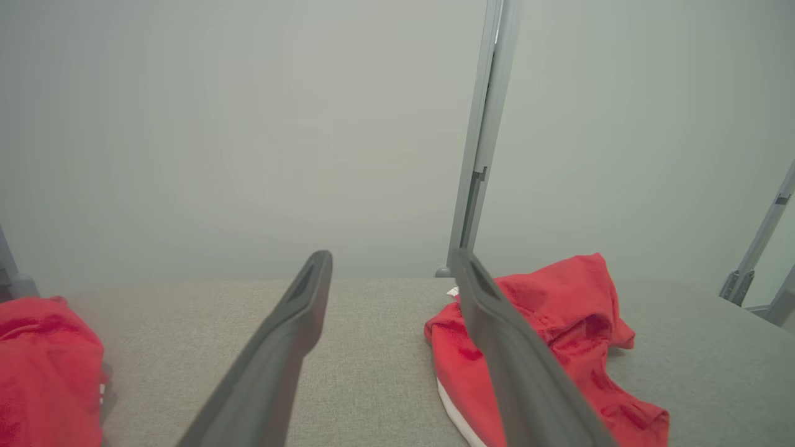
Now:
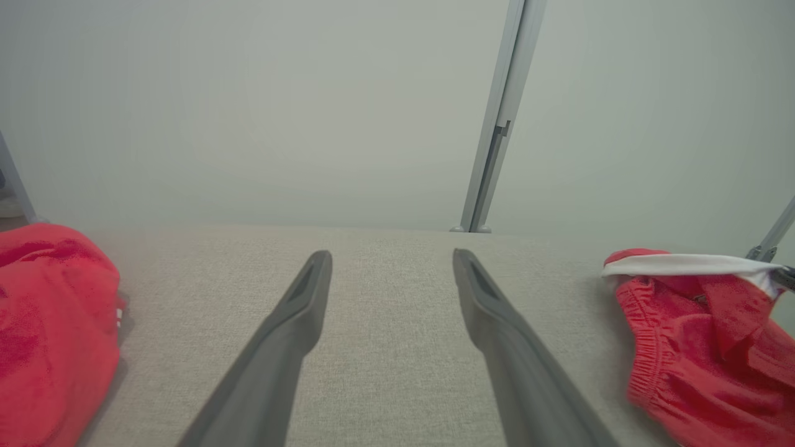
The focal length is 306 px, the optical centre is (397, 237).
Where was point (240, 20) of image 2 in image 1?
[228, 85]
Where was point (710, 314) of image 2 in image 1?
moved
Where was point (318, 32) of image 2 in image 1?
[302, 95]
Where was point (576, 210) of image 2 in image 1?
[557, 247]
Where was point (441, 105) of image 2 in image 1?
[421, 156]
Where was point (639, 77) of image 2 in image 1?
[603, 123]
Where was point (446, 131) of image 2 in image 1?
[427, 180]
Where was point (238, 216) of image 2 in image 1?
[225, 268]
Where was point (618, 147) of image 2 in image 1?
[591, 187]
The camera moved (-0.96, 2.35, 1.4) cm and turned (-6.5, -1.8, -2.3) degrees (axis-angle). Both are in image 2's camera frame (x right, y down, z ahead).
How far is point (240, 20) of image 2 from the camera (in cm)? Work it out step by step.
Same point in image 1: (228, 85)
Lens distortion: too large to triangulate
Depth by eye ≈ 51.4 cm
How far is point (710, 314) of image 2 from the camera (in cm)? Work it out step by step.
Same point in image 1: it moved, so can't triangulate
Depth by eye ≈ 23.2 cm
